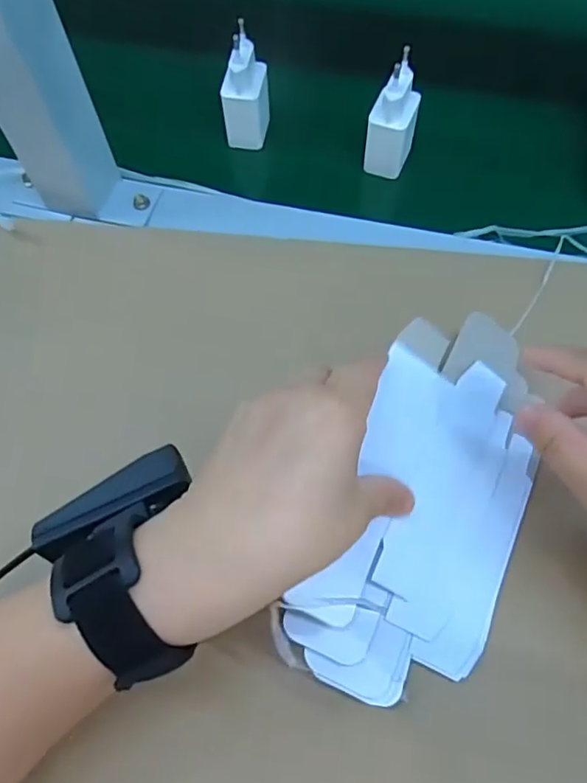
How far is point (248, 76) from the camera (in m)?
0.406
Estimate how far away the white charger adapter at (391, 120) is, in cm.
40.3
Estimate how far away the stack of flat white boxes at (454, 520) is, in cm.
29.0
